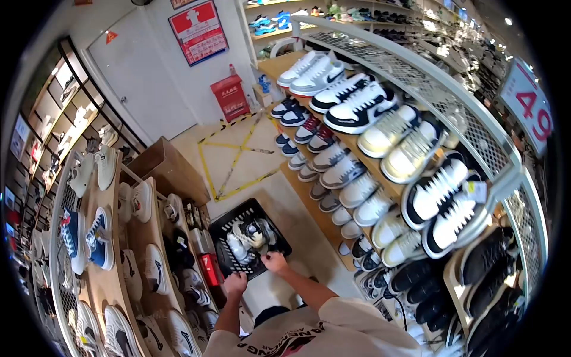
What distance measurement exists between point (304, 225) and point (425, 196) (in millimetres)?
1065

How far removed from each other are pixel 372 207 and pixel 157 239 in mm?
986

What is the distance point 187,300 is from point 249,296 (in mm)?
518

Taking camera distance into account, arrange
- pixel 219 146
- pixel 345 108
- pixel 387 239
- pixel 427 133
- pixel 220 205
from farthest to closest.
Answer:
pixel 219 146
pixel 220 205
pixel 387 239
pixel 345 108
pixel 427 133

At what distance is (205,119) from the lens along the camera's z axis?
194.9cm

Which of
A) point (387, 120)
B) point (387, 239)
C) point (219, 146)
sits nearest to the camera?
point (387, 120)

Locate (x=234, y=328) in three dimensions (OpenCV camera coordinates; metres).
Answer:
(-0.127, 0.430, 0.374)

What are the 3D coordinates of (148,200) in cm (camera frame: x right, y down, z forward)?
(-72.1, 12.5, 81.3)

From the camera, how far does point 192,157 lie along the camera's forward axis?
1.888 meters

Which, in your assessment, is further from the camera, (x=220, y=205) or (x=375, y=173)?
(x=220, y=205)

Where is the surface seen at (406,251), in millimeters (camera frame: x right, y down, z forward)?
(471, 274, 513)

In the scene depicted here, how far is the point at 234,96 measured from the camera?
5.765 ft

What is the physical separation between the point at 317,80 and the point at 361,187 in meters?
0.431

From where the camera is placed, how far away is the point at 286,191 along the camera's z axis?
4.771 ft

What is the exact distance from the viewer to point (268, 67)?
0.795 m

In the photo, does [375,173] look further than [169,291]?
No

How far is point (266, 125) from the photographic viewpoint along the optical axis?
6.200 ft

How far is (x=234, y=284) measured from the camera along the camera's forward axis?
534mm

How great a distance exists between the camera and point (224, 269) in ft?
2.476

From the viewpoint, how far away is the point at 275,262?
22.26 inches

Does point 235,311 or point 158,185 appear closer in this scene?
point 235,311

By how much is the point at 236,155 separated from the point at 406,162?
161.5cm

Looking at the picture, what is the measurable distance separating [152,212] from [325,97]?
975mm
